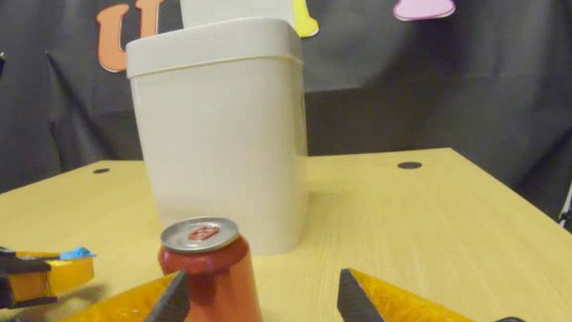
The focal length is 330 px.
Along the viewing direction, how far away is point (146, 207) (mm)? Tell me briefly. Roughly 543 mm.
Could you estimate how far point (22, 234) is from the camera (mm)? Answer in a sentence. I'd estimate 403 mm.
What's the length of the vector from point (146, 207) to point (22, 234) (mm)? Tell me briefly. approx 255 mm
Which is farther away in this picture, point (529, 149) or point (177, 144)? Answer in a sentence. That's point (529, 149).
What distance is point (176, 290) from the camera at (mm)? Answer in a sentence. Its depth is about 132 mm.
Give the depth of point (349, 301) relative to the camera. Use mm. Tell me briefly. About 134 mm.
